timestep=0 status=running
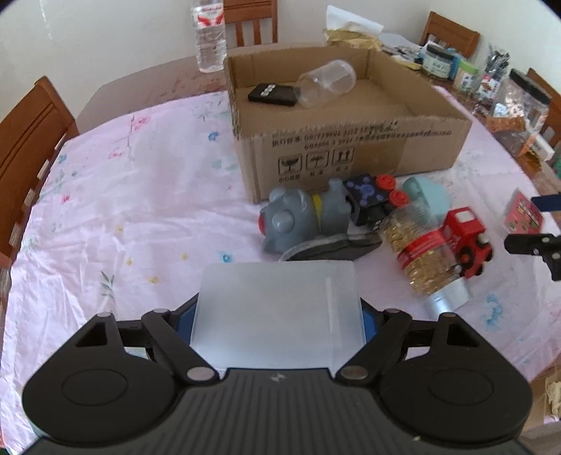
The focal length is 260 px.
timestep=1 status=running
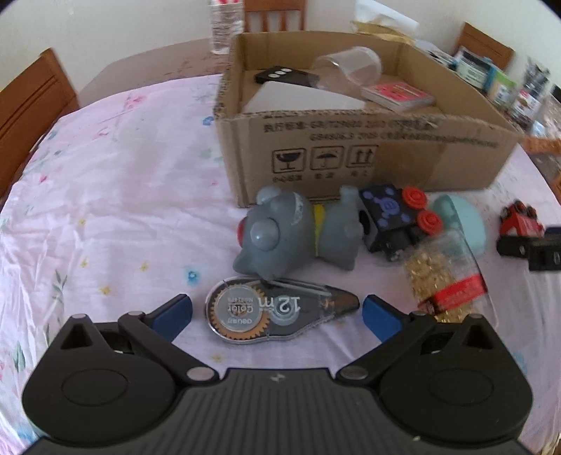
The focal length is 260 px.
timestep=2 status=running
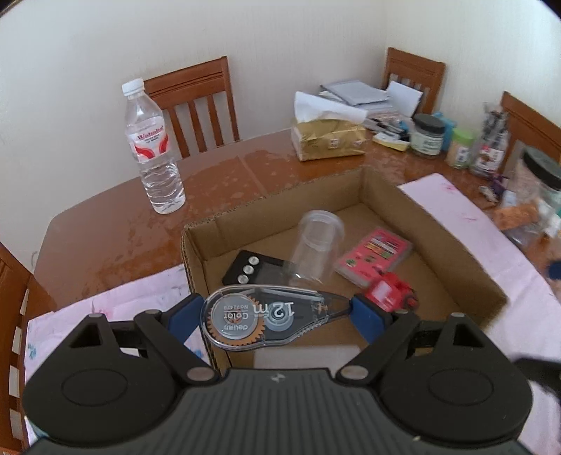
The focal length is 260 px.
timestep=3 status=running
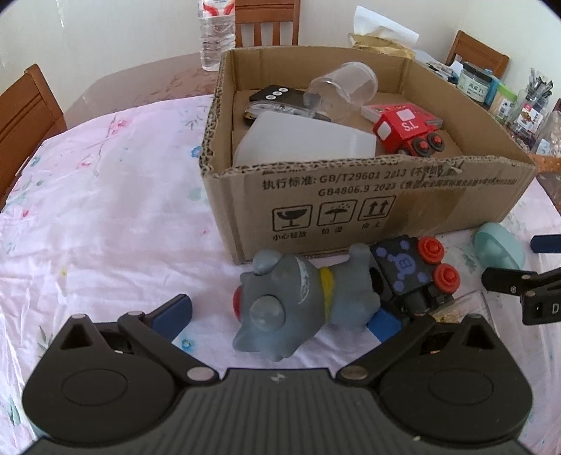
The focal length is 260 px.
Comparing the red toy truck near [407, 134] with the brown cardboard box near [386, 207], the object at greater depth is the red toy truck.
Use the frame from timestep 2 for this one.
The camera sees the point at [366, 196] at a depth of 0.349 meters.
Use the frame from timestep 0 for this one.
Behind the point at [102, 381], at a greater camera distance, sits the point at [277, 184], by 0.178 meters.
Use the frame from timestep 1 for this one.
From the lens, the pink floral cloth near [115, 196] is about 0.192 meters away.
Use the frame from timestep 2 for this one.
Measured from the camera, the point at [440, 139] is 0.429 meters away.
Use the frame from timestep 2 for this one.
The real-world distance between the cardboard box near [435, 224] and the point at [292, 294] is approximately 0.197 meters.
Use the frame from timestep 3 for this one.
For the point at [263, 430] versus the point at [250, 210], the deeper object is the point at [250, 210].
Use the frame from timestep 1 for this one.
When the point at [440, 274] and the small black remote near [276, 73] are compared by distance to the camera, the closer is the point at [440, 274].
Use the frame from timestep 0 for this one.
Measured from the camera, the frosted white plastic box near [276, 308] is 0.115 meters away.
